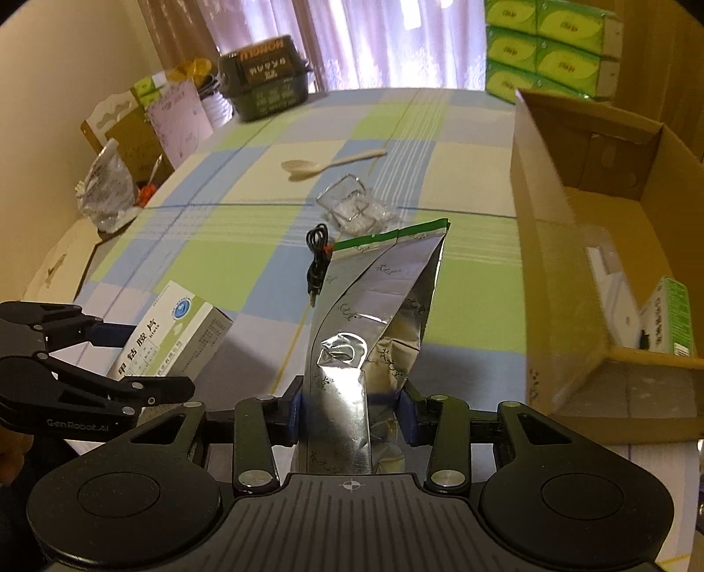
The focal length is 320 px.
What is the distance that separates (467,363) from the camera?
0.815 feet

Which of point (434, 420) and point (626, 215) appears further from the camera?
point (626, 215)

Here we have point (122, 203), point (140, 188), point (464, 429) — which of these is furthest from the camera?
point (140, 188)

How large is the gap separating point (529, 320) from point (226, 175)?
505 mm

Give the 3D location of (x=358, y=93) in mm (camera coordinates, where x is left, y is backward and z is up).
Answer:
(-18, -648, 486)

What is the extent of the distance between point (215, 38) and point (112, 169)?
3.097ft

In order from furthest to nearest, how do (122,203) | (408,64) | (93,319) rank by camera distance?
(408,64)
(122,203)
(93,319)

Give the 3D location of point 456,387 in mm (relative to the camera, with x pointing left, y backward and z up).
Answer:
(-81, -238, -63)

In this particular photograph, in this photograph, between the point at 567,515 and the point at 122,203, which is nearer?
the point at 567,515

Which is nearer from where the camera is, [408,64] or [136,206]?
[136,206]

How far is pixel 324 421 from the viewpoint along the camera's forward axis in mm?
98

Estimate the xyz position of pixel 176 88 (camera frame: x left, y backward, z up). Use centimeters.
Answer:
(74.2, -103.6, 92.4)

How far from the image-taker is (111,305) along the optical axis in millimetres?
370

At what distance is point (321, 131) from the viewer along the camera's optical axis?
54.0cm

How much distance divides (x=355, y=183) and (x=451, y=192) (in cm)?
11.9

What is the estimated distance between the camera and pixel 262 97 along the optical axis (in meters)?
0.598

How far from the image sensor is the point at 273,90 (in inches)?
23.33

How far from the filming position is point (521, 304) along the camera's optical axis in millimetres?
270

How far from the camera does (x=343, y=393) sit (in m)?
0.099

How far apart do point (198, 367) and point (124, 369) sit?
0.220 ft

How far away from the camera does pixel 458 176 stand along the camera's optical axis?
1.299 feet

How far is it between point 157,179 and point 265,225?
41.02 inches

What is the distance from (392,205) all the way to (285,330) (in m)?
0.198
